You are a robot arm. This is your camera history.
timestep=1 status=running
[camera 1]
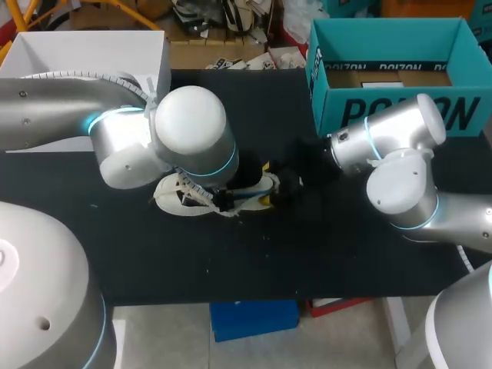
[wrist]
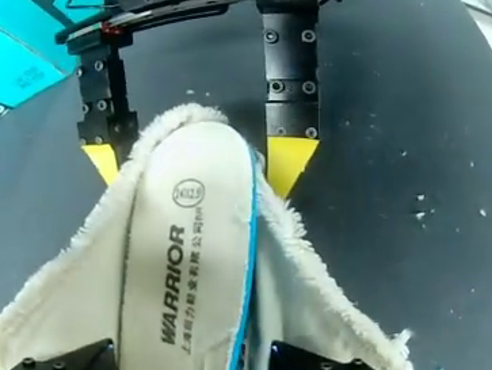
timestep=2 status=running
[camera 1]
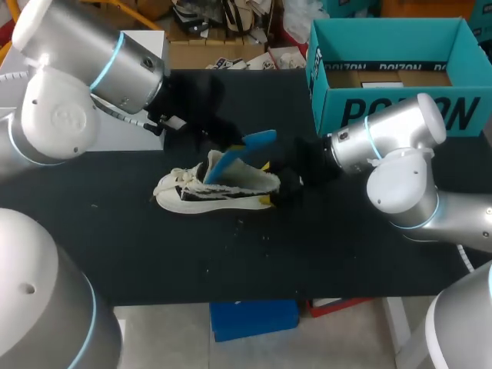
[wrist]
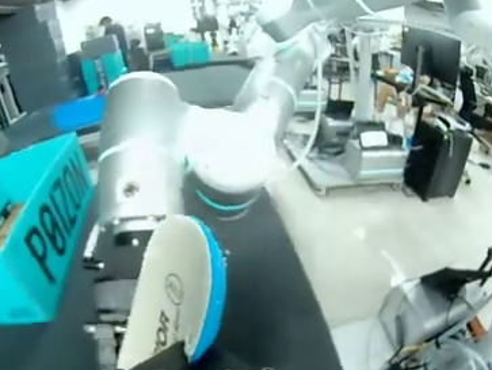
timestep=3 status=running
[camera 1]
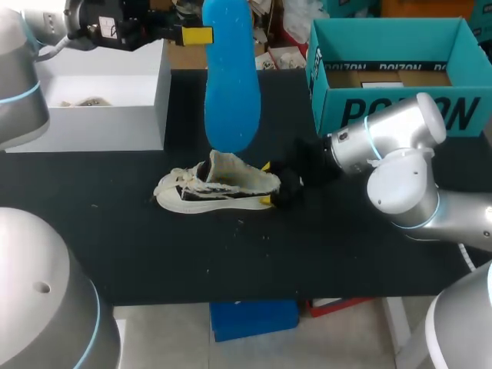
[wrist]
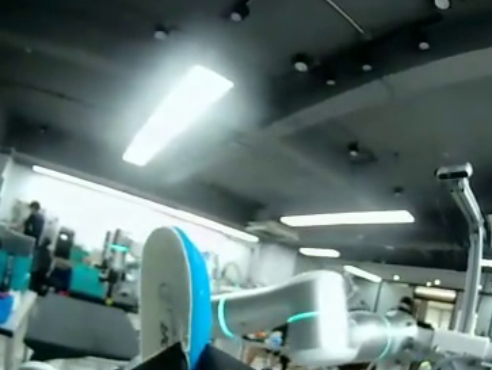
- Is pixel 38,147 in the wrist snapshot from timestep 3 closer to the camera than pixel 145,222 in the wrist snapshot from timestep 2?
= no
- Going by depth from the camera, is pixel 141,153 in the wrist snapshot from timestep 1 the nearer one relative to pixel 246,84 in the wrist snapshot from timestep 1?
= yes
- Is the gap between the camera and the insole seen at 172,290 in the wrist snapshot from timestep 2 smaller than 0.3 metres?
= yes
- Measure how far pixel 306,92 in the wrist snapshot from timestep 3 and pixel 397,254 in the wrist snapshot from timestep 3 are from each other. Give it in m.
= 3.767
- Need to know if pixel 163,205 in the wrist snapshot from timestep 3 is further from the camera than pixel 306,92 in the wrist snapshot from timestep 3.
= yes
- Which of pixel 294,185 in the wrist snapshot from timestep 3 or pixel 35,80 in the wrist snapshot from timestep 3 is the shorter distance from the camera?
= pixel 35,80 in the wrist snapshot from timestep 3
